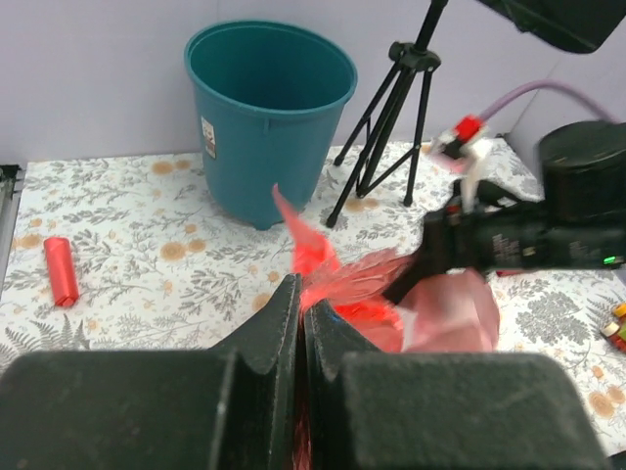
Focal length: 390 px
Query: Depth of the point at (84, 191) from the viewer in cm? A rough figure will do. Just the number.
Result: 69
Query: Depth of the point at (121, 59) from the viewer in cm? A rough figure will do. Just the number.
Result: 62
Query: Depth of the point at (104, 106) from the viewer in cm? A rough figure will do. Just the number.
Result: 67
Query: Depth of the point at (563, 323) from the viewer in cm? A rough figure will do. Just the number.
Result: 69
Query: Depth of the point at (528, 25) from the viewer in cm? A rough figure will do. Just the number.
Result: 37
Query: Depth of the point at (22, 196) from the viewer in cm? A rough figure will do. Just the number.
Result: 66
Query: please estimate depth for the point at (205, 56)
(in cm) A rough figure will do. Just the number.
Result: 58
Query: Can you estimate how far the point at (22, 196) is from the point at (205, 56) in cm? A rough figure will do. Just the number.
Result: 41
